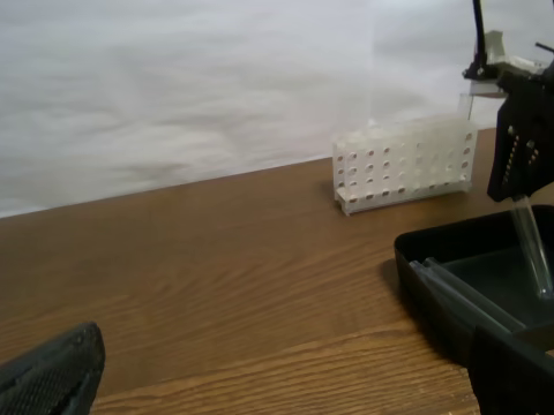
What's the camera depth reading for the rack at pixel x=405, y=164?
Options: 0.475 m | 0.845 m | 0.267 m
0.475 m
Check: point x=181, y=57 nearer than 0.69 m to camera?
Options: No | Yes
Yes
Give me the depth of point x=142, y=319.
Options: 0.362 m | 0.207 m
0.362 m
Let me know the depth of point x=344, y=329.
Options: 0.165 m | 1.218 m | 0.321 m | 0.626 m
0.321 m
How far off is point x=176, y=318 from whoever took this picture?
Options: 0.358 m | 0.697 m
0.358 m
